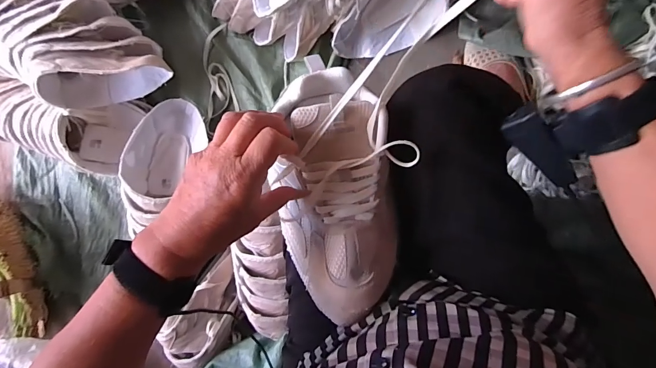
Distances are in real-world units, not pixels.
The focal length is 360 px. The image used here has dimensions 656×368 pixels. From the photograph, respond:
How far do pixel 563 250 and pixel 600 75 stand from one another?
0.206 metres

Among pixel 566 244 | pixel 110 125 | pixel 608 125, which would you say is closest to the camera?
pixel 608 125

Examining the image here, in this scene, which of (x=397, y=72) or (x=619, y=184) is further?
(x=397, y=72)

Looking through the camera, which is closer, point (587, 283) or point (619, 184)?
point (619, 184)

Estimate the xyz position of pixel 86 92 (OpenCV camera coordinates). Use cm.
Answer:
(-50.6, -19.3, 75.7)

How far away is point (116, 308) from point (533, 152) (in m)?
0.351

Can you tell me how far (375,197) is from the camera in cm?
35.0

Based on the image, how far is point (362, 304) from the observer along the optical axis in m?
0.362

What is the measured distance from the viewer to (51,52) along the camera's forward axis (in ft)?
2.074

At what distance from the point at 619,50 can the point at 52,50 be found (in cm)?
79.6

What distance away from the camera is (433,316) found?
0.312m

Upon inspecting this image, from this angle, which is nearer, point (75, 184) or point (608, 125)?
point (608, 125)

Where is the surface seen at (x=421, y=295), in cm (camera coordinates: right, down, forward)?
(9.4, 11.2, 36.3)

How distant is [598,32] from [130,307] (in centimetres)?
38.0

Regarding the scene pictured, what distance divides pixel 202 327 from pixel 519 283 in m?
0.599

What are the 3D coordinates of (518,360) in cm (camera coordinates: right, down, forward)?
(13.0, 12.1, 24.7)

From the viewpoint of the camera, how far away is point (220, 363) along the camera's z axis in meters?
0.733

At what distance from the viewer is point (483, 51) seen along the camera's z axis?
2.298 ft

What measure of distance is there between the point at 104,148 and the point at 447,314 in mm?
790

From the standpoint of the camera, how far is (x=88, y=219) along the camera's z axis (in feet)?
2.882

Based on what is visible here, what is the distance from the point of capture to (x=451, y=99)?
13.66 inches

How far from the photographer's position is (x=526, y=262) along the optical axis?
0.371 metres

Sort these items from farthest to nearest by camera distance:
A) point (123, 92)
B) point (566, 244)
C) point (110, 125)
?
point (110, 125), point (123, 92), point (566, 244)
